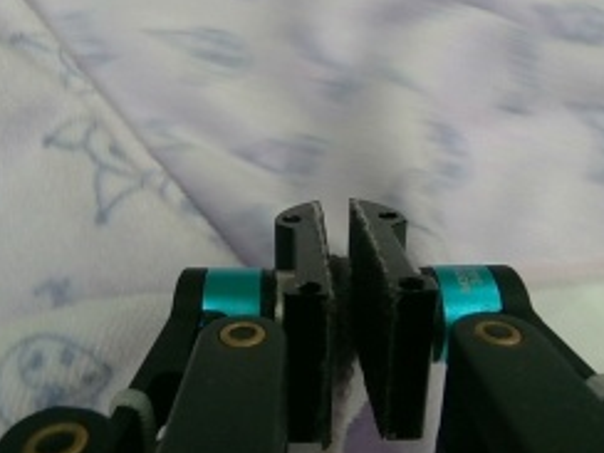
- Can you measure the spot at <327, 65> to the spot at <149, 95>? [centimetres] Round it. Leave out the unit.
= 6
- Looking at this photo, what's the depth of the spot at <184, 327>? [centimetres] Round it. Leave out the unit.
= 8
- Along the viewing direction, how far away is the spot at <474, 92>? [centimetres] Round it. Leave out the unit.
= 17
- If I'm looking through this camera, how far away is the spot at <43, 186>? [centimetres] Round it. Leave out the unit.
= 13
